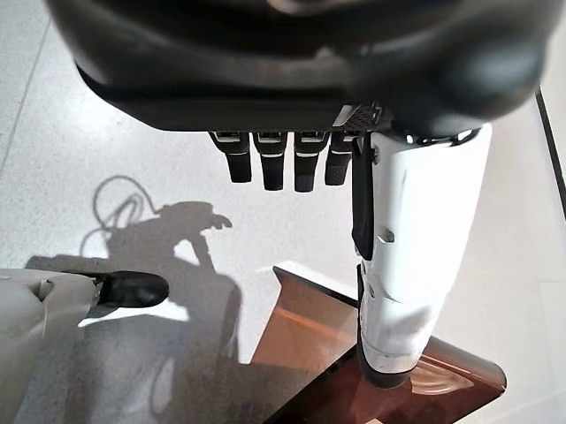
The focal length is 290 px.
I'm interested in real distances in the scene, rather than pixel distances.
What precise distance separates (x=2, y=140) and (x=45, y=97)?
0.101 m

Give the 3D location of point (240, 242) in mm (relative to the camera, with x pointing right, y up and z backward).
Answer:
(-106, -72, -604)

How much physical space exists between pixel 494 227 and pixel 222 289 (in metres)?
0.941

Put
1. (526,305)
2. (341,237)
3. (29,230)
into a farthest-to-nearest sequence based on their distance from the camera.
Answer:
1. (526,305)
2. (341,237)
3. (29,230)

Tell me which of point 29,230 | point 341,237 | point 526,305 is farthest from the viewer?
point 526,305

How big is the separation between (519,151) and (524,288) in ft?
1.783

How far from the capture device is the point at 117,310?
0.491 metres

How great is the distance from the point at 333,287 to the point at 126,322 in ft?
1.395

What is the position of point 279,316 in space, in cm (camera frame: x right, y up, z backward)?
(-2.4, -22.9, -60.6)

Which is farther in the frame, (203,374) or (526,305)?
(526,305)

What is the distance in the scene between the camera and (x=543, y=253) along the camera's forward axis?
1.080 metres

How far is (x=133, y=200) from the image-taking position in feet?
1.750

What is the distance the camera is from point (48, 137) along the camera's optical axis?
49.7cm

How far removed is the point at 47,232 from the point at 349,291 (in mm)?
609

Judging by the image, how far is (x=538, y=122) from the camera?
126.4cm

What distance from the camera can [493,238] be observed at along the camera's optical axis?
97.0 cm

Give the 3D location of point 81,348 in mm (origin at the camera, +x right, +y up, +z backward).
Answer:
(-336, -226, -461)

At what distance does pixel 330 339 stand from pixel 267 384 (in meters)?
0.164

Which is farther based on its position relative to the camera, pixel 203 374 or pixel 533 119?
pixel 533 119

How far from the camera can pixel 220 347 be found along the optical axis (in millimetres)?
547

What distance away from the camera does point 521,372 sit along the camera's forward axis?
0.895 metres

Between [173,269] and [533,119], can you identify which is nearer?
[173,269]

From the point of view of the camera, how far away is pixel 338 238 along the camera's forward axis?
70.8 cm
